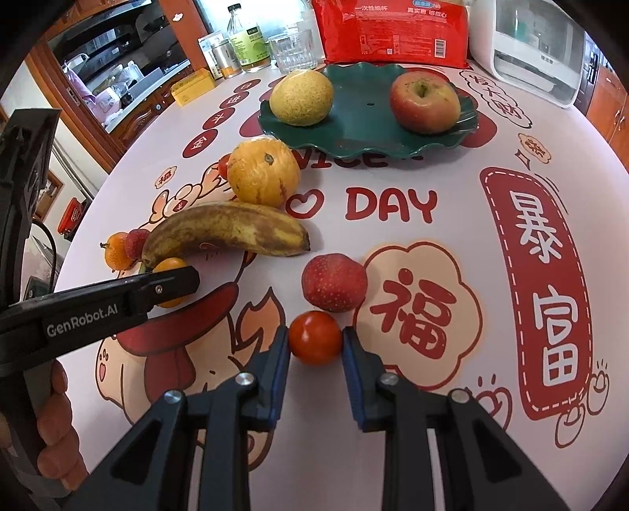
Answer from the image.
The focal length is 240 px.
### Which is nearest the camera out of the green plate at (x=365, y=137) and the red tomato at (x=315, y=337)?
The red tomato is nearer the lens.

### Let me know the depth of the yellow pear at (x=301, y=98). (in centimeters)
The depth is 18.2 cm.

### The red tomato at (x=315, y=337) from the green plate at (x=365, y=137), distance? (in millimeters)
182 mm

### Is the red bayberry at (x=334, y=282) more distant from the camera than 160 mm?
no

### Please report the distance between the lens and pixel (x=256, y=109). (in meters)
It's 0.283 m away.

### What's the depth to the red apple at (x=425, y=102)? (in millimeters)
Roughly 148 mm from the viewpoint.

